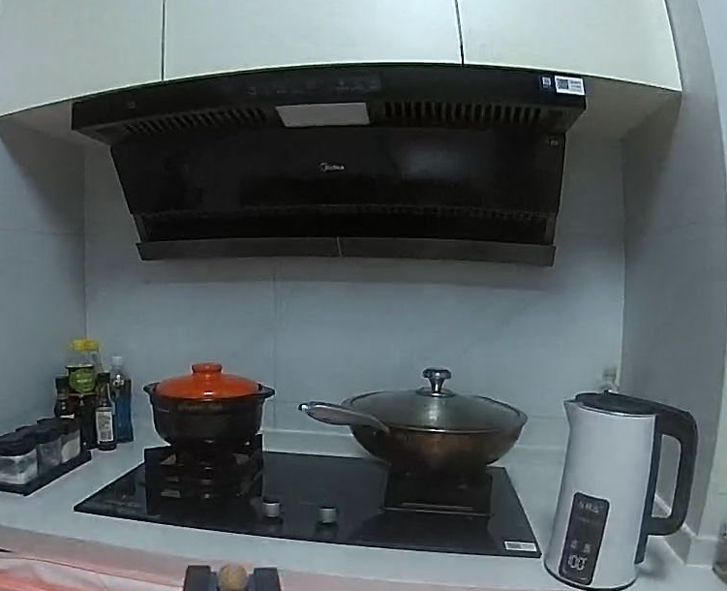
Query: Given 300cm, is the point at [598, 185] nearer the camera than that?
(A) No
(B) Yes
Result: B
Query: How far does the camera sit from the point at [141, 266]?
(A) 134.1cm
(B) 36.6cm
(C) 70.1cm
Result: A
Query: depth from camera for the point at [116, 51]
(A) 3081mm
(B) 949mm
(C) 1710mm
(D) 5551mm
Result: B
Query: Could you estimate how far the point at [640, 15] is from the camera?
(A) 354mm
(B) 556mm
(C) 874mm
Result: C
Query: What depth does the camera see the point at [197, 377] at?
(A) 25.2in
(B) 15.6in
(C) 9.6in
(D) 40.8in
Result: D
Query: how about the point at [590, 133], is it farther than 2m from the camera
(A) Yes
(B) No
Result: B
